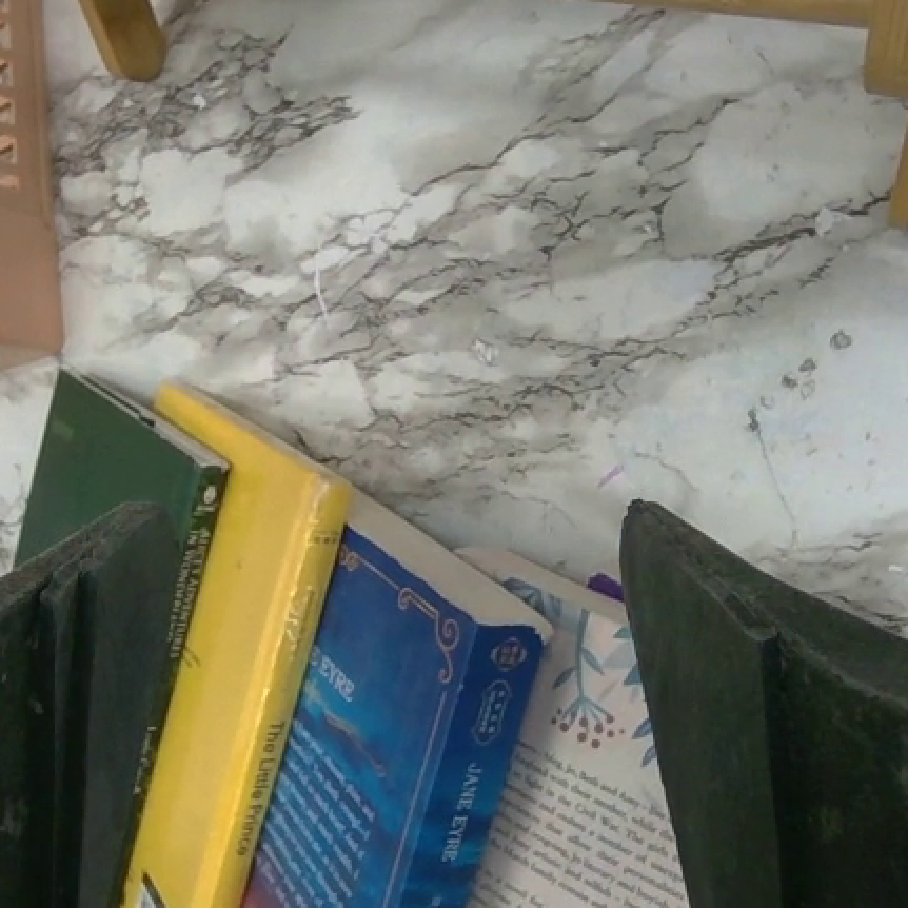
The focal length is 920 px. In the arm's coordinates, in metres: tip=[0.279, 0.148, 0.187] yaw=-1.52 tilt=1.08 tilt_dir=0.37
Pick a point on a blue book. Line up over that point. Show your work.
Blue book: pixel (430, 643)
Going straight down, the gripper lands at: (690, 518)
Gap right in the picture ≈ -0.053 m
Gap up in the picture ≈ -0.034 m
Picture right, in the arm's axes = (cos(yaw), sin(yaw)) = (cos(-1.52), sin(-1.52)) = (0.051, -0.999)
Picture up, in the arm's axes = (-sin(yaw), cos(yaw)) = (0.999, 0.051)
Move = gap right · picture right + gap up · picture up = -0.053 · (0.051, -0.999) + (-0.034) · (0.999, 0.051) = (-0.037, 0.051) m
Target = tip + move = (0.279, 0.148) + (-0.037, 0.051) = (0.242, 0.199) m
Distance to move = √((-0.037)² + 0.051²) = 0.063 m
Lined up before moving (within 0.02 m)? 0.063 ≥ 0.02, so no
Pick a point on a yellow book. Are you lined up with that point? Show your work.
Yellow book: pixel (268, 565)
Going straight down, the gripper lands at: (690, 518)
Gap right in the picture ≈ -0.127 m
Gap up in the picture ≈ -0.015 m
Picture right, in the arm's axes = (cos(yaw), sin(yaw)) = (cos(-1.52), sin(-1.52)) = (0.051, -0.999)
Picture up, in the arm's axes = (-sin(yaw), cos(yaw)) = (0.999, 0.051)
Move = gap right · picture right + gap up · picture up = -0.127 · (0.051, -0.999) + (-0.015) · (0.999, 0.051) = (-0.021, 0.126) m
Target = tip + move = (0.279, 0.148) + (-0.021, 0.126) = (0.258, 0.274) m
Distance to move = √((-0.021)² + 0.126²) = 0.128 m
Lined up (within 0.02 m)? 0.128 ≥ 0.02, so no
